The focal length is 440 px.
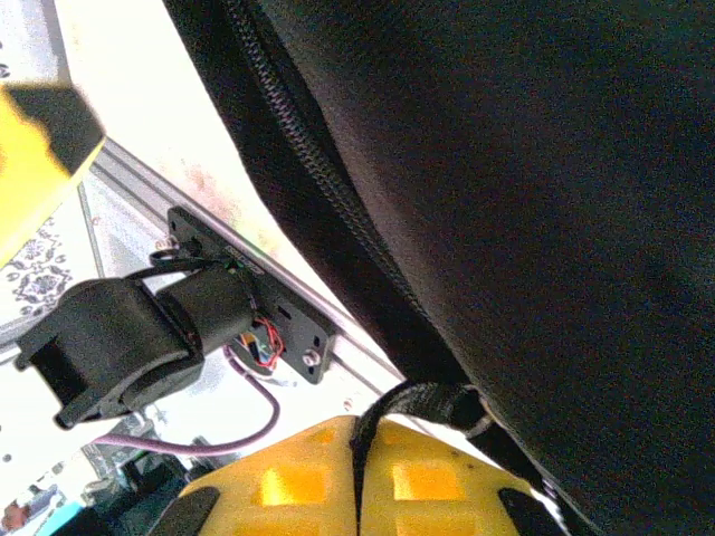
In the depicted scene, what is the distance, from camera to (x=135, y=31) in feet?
1.076

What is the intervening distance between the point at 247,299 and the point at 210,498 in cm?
29.8

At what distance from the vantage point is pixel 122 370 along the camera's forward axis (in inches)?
10.28

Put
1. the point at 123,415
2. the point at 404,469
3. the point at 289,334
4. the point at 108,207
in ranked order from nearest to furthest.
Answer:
the point at 404,469
the point at 123,415
the point at 289,334
the point at 108,207

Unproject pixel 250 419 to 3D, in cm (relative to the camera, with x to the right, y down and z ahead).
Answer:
(-12.2, 16.7, 50.1)

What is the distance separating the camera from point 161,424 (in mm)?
761

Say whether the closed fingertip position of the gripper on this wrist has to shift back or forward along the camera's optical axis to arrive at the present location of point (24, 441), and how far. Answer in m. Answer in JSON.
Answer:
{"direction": "forward", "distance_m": 0.157}

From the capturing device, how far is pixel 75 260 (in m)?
0.598

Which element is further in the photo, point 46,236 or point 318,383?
point 46,236

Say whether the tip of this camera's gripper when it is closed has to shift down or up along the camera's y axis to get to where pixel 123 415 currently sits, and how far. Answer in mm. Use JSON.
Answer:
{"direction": "down", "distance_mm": 61}

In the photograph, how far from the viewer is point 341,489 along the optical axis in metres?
0.064

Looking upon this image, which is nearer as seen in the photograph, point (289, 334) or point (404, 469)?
point (404, 469)

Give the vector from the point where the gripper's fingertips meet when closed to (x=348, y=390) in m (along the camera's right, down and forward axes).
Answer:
(-0.008, 0.058, 0.254)

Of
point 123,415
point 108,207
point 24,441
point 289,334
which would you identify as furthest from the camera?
point 108,207

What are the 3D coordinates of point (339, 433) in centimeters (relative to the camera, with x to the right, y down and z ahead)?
(-0.3, 3.0, 8.2)

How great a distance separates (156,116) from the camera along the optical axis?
1.172 ft

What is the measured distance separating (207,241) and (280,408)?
18.2cm

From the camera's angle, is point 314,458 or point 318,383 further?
point 318,383

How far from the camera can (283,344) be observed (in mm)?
363

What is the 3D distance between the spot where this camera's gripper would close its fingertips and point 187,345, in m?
0.240

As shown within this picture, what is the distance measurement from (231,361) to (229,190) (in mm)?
192

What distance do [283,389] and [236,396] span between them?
0.113 meters

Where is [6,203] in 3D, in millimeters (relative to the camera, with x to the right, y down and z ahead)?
(-88, -17, 109)

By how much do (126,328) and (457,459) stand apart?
257 millimetres

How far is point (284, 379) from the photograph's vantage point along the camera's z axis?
15.96 inches

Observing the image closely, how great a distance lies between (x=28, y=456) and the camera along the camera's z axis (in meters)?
0.252

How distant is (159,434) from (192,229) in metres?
0.535
